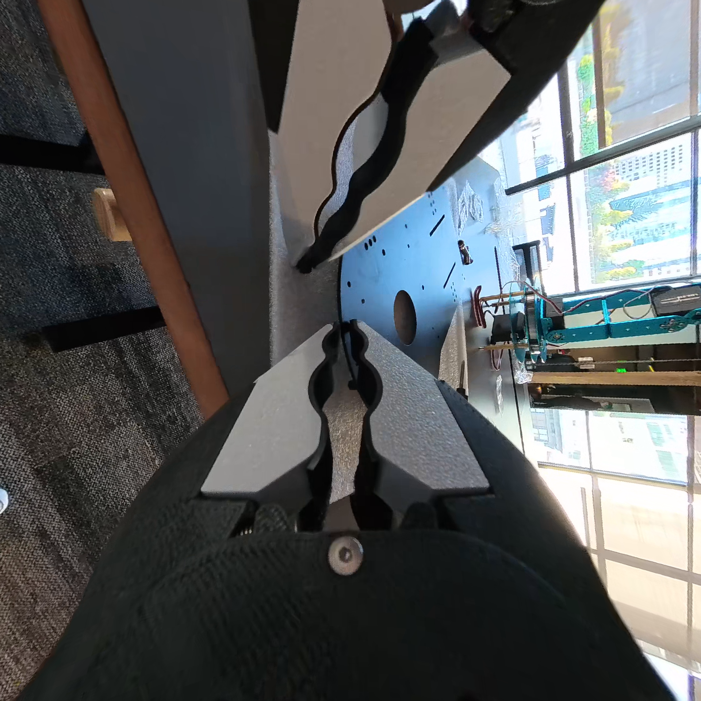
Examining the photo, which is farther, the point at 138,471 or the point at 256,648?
the point at 138,471

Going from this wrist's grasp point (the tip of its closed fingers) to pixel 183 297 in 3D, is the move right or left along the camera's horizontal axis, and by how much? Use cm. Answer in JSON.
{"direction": "left", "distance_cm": 6.4}

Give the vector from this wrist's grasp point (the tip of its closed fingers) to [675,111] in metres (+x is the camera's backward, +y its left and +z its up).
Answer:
(-2.144, -2.539, 1.854)

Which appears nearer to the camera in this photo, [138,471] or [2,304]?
[2,304]

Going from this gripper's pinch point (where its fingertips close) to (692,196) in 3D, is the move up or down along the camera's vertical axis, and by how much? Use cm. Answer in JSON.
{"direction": "up", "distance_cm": 124.4}

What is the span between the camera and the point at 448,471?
0.07 meters

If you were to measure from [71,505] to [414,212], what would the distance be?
1.18m

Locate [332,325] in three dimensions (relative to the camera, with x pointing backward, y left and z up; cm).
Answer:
(-12.7, 0.8, 1.1)

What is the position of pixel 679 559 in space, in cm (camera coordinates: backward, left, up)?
(-331.0, -370.0, -234.8)

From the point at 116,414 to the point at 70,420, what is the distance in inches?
4.20

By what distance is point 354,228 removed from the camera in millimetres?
124

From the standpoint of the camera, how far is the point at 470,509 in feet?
0.20

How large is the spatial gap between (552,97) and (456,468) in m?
3.93

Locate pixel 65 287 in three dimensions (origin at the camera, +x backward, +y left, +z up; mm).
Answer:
(-857, 831, 185)

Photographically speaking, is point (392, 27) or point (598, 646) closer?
point (598, 646)

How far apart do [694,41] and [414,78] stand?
152.89 inches

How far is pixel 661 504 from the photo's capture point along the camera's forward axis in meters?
3.24

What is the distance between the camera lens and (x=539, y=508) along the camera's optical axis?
61 millimetres

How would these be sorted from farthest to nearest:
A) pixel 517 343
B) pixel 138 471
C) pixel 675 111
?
pixel 675 111, pixel 138 471, pixel 517 343

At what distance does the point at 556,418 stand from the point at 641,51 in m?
3.41

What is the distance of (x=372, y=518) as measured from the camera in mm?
188

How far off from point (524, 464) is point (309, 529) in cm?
11.9

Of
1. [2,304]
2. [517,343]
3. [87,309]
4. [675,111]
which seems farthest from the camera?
[675,111]

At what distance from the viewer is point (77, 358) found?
872 mm

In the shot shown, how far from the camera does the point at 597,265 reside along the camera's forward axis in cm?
288.1

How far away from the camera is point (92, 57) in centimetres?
9.6

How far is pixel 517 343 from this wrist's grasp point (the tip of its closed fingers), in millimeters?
335
